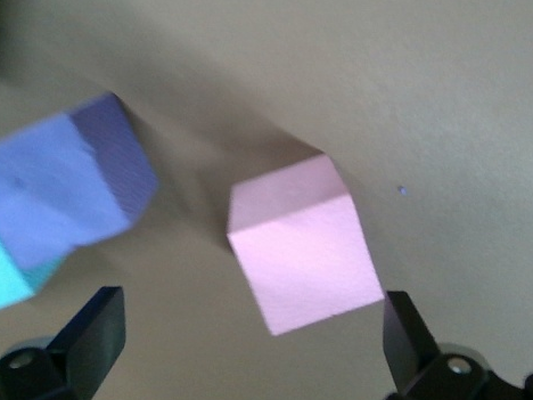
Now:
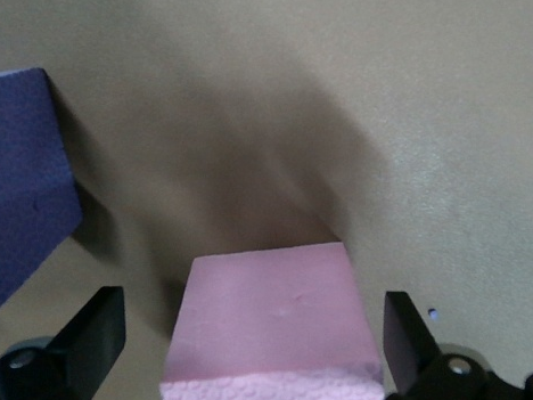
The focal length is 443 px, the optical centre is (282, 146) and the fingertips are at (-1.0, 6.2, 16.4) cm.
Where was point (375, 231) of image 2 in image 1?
[346, 142]
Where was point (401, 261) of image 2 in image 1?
[369, 158]
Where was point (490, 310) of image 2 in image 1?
[441, 179]
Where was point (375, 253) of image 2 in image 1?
[350, 156]
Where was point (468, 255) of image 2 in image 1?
[413, 143]
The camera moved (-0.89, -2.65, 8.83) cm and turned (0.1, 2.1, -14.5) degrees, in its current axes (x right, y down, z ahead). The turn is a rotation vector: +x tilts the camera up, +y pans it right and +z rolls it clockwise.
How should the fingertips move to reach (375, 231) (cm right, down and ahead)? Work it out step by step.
In image 1: (346, 142)
Lens distortion: small
With the camera's turn undone = (346, 142) rotated by (-0.1, -2.1, 14.5) degrees = (329, 157)
Parallax in y = 157 − 231 = -74 px
Pixels from centre = 157 − 146 = 11 px
Depth = (focal length × move down − pixels from centre × move ahead) / parallax = (443 × (-2.65) − 11 × 8.83) / (-74) = (-1173.95 − 97.13) / (-74) = -1271.08 / (-74) = 17.2 cm
Right of the camera = (x − centre x) × depth / focal length = (375 − 282) × 17.2 / 443 = 3.6 cm
Down from the camera = (y − centre y) × depth / focal length = (231 − 146) × 17.2 / 443 = 3.3 cm
Offset = (right, down, depth) − fingertips = (3.6, 3.3, 17.2) − (-1.0, 6.2, 16.4) = (4.6, -2.9, 0.8) cm
Is that point where the fingertips would close? no
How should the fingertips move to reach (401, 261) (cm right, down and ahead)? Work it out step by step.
In image 1: (369, 158)
Lens distortion: small
With the camera's turn undone = (369, 158) rotated by (-0.1, -2.1, 14.5) degrees = (347, 178)
Parallax in y = 178 − 261 = -83 px
Pixels from centre = 178 − 146 = 32 px
Depth = (focal length × move down − pixels from centre × move ahead) / parallax = (443 × (-2.65) − 32 × 8.83) / (-83) = (-1173.95 − 282.56) / (-83) = -1456.51 / (-83) = 17.5 cm
Right of the camera = (x − centre x) × depth / focal length = (401 − 282) × 17.5 / 443 = 4.7 cm
Down from the camera = (y − centre y) × depth / focal length = (261 − 146) × 17.5 / 443 = 4.5 cm
Offset = (right, down, depth) − fingertips = (4.7, 4.5, 17.5) − (-1.0, 6.2, 16.4) = (5.7, -1.7, 1.1) cm
Is that point where the fingertips would close? no
